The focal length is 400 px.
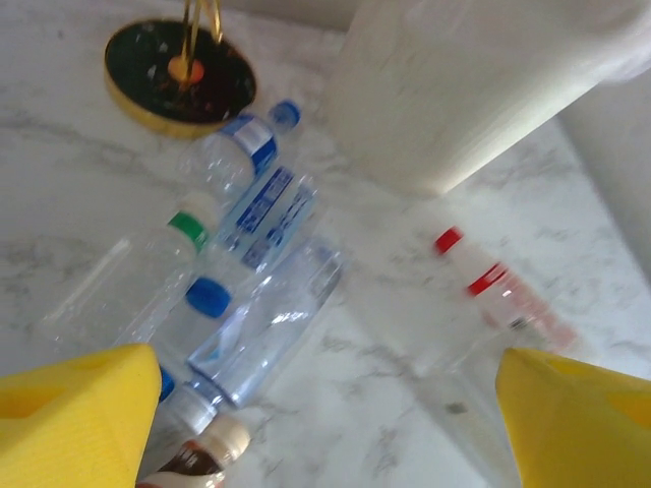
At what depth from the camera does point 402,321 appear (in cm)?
40.7

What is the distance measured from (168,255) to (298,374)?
0.486ft

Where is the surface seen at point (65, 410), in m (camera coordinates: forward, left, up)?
(0.064, 0.042, -0.027)

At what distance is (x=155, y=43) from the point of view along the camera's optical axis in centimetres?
41.7

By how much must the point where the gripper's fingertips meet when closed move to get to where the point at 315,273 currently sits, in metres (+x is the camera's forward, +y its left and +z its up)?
(0.236, 0.008, 0.003)

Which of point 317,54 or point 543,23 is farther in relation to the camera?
point 317,54

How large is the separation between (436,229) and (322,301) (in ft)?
0.710

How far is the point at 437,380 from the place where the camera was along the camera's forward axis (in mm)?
381

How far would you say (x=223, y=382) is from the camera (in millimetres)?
275

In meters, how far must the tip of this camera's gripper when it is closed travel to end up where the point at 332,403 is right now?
0.271

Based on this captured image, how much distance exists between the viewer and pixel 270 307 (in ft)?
1.046

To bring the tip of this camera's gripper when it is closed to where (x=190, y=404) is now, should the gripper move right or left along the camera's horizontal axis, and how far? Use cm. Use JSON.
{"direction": "left", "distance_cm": 9.1}

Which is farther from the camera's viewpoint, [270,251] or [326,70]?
[326,70]

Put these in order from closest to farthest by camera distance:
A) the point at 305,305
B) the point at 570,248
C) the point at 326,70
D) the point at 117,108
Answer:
the point at 305,305
the point at 117,108
the point at 326,70
the point at 570,248

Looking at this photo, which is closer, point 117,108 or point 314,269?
point 314,269

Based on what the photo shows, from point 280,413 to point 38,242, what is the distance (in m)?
0.235

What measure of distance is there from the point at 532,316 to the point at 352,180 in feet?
0.797

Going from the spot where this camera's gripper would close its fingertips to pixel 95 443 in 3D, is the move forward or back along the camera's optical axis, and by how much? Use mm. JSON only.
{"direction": "back", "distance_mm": 24}

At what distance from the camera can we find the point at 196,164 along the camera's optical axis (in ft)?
1.138

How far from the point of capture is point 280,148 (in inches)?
17.54

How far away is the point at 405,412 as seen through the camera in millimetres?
365

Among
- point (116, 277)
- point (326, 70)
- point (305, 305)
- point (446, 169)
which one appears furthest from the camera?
point (326, 70)

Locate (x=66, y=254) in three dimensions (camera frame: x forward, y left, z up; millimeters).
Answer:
(314, 205, -10)

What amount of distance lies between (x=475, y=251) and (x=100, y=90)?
1.401 feet

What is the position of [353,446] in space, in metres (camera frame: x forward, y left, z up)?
(0.333, -0.025, -0.172)

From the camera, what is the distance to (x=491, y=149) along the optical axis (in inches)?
16.38

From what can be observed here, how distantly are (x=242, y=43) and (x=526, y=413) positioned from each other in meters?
0.525
